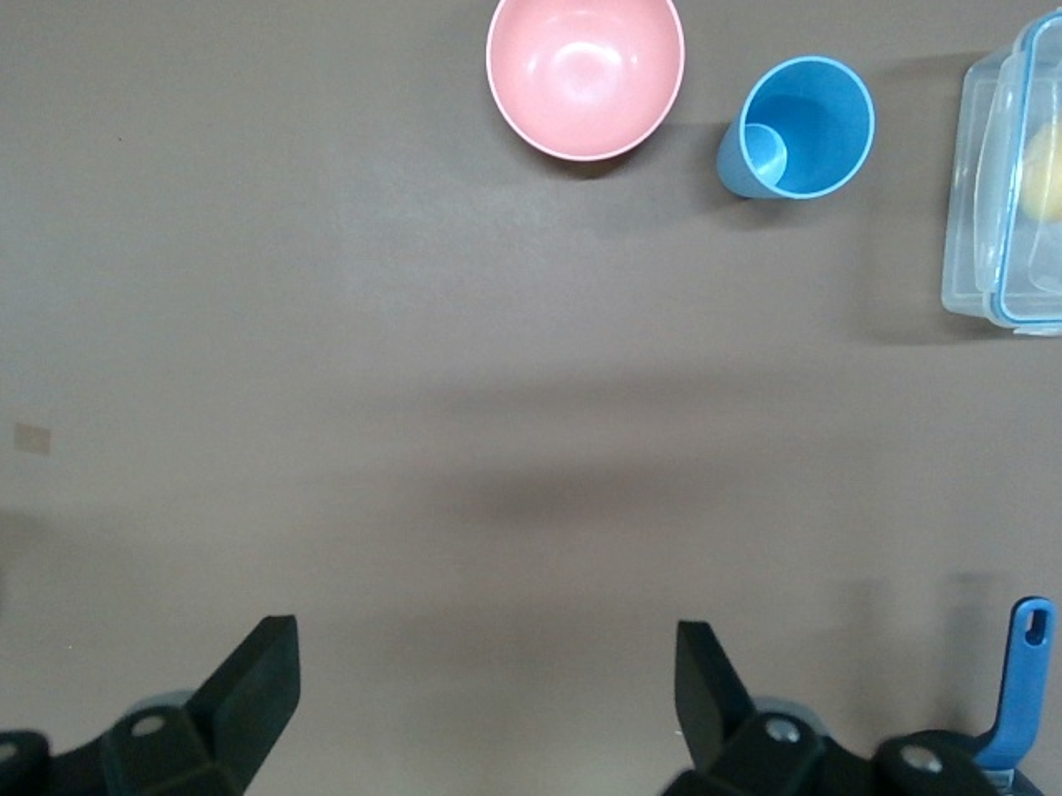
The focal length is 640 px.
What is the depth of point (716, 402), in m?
0.53
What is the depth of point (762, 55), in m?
0.48
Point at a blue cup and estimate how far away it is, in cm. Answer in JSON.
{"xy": [798, 141], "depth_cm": 46.7}
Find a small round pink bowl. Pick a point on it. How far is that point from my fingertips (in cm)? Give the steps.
Where the fingertips would meet: pixel (492, 634), depth: about 16.4 cm
Small round pink bowl: pixel (584, 73), depth: about 47.2 cm
Forward = object depth - fingertip depth = 47.2 - 16.4 = 30.8 cm
Right of the fingertips: about 4.8 cm
Down from the fingertips: about -30.1 cm
Straight-line distance = sqrt(forward^2 + right^2 + down^2) = sqrt(30.8^2 + 4.8^2 + (-30.1)^2) = 43.3 cm
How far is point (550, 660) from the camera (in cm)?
56.9
